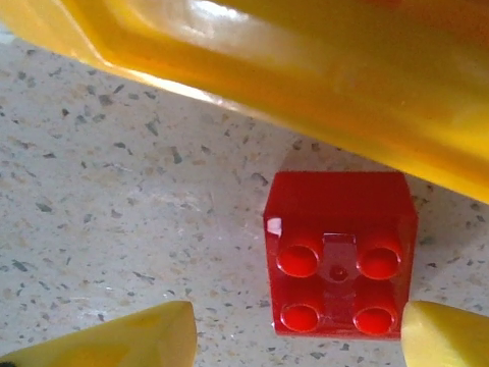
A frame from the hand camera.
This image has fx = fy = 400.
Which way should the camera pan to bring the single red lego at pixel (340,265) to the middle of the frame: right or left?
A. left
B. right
B
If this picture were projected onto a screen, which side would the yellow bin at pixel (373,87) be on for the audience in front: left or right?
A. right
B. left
A
